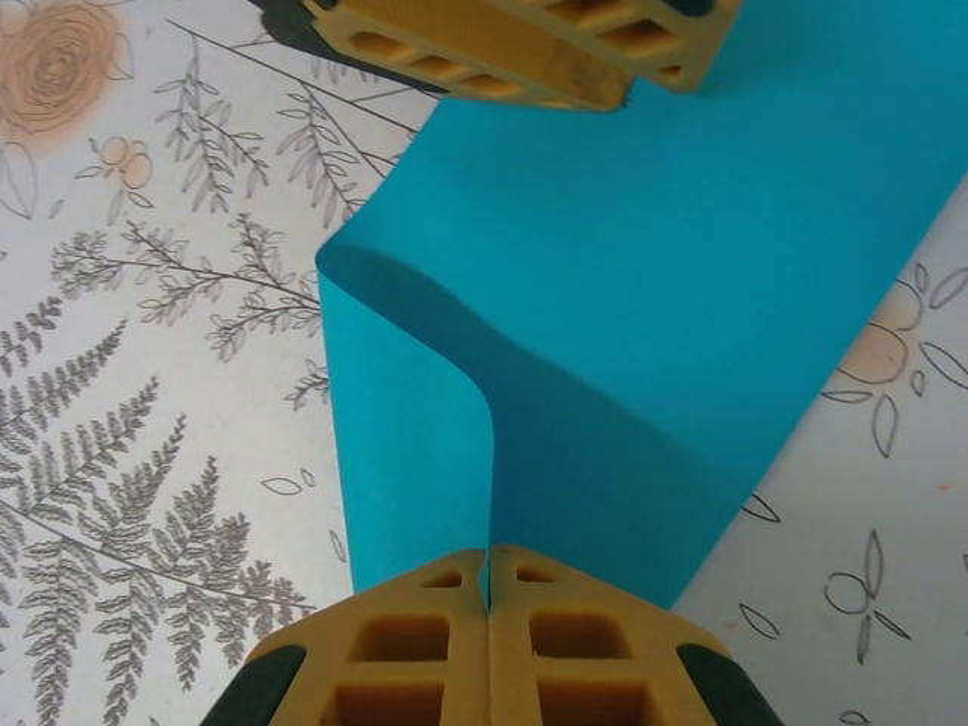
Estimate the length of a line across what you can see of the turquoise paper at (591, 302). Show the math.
Actual span ≈ 10.6 cm
Endpoints: (324, 302), (876, 302)
Apparent span = 876 - 324 = 552 px
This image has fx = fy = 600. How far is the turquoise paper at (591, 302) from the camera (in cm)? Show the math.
Depth = focal length × actual span / apparent span = 600 × 10.6 / 552 = 11.5 cm
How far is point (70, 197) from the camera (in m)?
0.16
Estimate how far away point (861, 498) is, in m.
0.10
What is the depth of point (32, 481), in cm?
14.2
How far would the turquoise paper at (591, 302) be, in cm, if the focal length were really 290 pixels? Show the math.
Depth = focal length × actual span / apparent span = 290 × 10.6 / 552 = 5.6 cm
